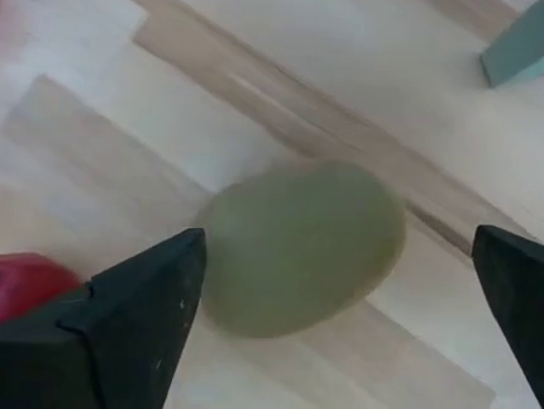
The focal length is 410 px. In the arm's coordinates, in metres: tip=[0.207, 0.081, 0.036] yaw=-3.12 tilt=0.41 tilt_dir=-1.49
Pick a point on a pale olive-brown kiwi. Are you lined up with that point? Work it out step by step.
Pale olive-brown kiwi: pixel (304, 226)
Spot straight below the gripper: (346, 240)
Error right in the picture ≈ -0.014 m
Error up in the picture ≈ 0.004 m
Picture right, in the arm's axes = (cos(yaw), sin(yaw)) = (cos(-3.12), sin(-3.12)) = (-1.000, -0.022)
Picture up, in the arm's axes = (-sin(yaw), cos(yaw)) = (0.022, -1.000)
Move = error right * picture right + error up * picture up = -0.014 * (-1.000, -0.022) + 0.004 * (0.022, -1.000) = (0.014, -0.004) m
Target = tip + move = (0.207, 0.081) + (0.014, -0.004) = (0.221, 0.077) m
Length of the move = sqrt(0.014^2 + (-0.004)^2) = 0.015 m
Lined up (within 0.02 m)? 0.015 < 0.02, so yes
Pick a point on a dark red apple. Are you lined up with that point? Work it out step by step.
Dark red apple: pixel (8, 283)
Spot straight below the gripper: (346, 240)
Error right in the picture ≈ -0.102 m
Error up in the picture ≈ -0.013 m
Picture right, in the arm's axes = (cos(yaw), sin(yaw)) = (cos(-3.12), sin(-3.12)) = (-1.000, -0.022)
Picture up, in the arm's axes = (-sin(yaw), cos(yaw)) = (0.022, -1.000)
Move = error right * picture right + error up * picture up = -0.102 * (-1.000, -0.022) + (-0.013) * (0.022, -1.000) = (0.102, 0.015) m
Target = tip + move = (0.207, 0.081) + (0.102, 0.015) = (0.309, 0.096) m
Length of the move = sqrt(0.102^2 + 0.015^2) = 0.103 m
Lined up (within 0.02 m)? 0.103 >= 0.02, so no
